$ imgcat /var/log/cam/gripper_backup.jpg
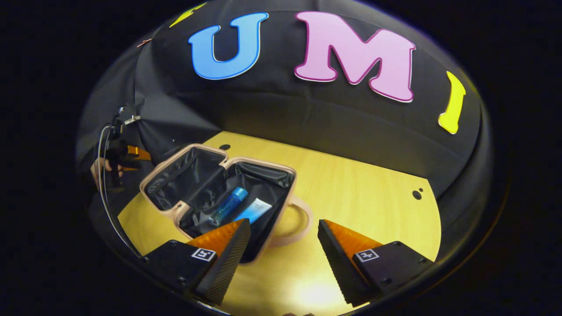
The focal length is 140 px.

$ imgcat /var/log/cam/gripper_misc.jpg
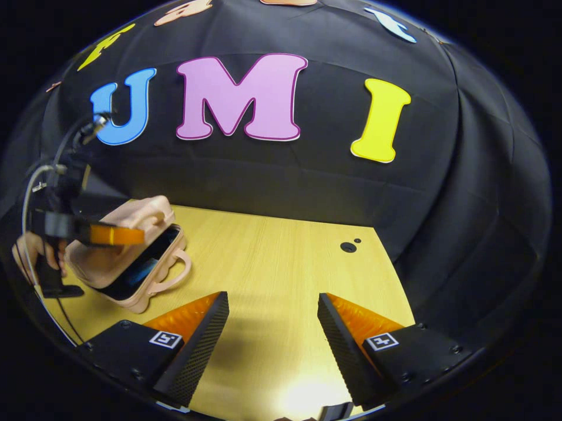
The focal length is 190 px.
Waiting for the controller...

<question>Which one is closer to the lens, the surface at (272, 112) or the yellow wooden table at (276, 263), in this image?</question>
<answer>the surface at (272, 112)</answer>
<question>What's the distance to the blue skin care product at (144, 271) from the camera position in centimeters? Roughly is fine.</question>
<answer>38 centimeters</answer>
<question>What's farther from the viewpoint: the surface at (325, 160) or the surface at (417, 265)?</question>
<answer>the surface at (417, 265)</answer>
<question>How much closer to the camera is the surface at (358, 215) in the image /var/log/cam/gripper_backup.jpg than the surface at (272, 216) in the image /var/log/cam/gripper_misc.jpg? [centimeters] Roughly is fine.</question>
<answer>38 centimeters</answer>
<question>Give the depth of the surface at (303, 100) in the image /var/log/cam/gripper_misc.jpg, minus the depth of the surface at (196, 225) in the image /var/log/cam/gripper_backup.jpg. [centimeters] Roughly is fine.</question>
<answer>11 centimeters</answer>
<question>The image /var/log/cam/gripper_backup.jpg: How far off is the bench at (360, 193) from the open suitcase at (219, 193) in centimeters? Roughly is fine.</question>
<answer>45 centimeters</answer>
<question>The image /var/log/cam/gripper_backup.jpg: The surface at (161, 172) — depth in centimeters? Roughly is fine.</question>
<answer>36 centimeters</answer>
